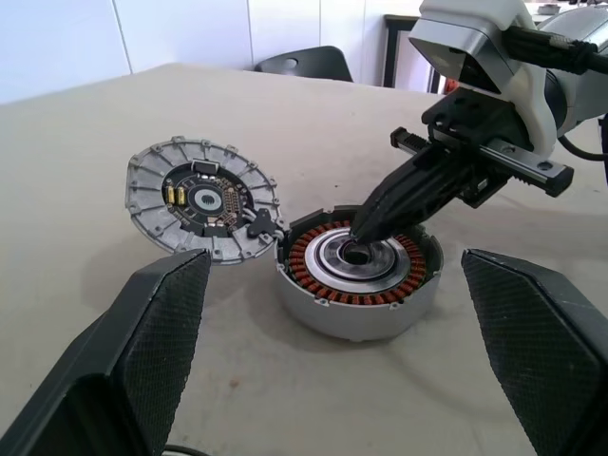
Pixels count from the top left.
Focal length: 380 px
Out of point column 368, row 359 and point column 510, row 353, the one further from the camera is point column 368, row 359.
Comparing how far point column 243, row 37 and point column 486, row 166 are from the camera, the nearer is point column 486, row 166.
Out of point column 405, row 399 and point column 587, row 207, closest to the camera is point column 405, row 399.
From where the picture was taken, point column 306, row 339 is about nineteen centimetres away.
